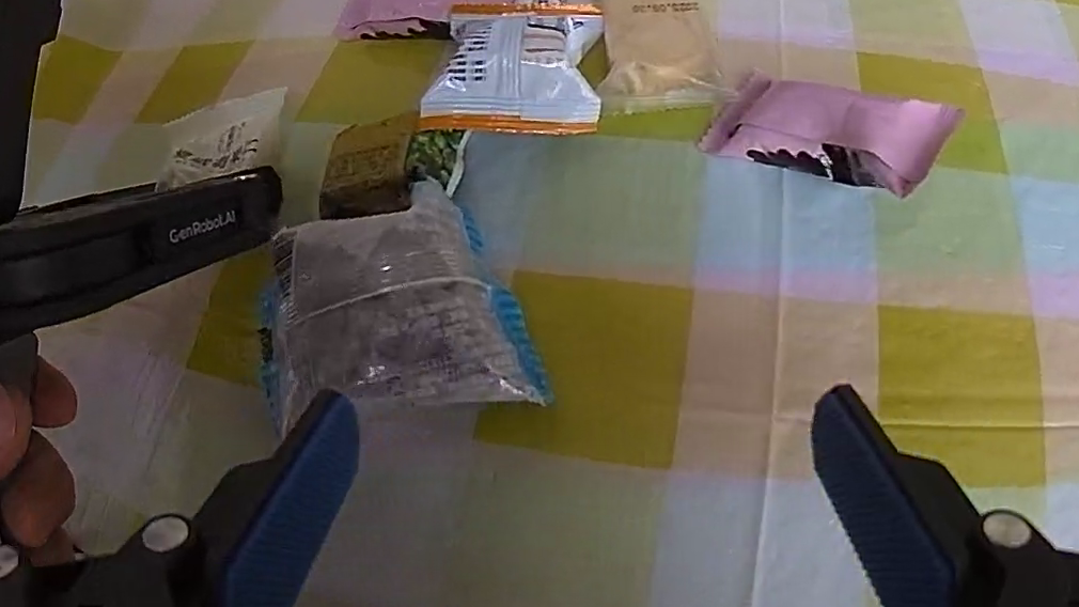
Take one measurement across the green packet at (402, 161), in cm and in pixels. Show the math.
Real size ~ 5.0 cm
Edges: (323, 180), (463, 148)
Size in the image = sqrt((463 - 323)**2 + (180 - 148)**2) = 144 px
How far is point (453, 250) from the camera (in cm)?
17.4
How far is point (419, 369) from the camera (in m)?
0.159
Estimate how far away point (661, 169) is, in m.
0.223
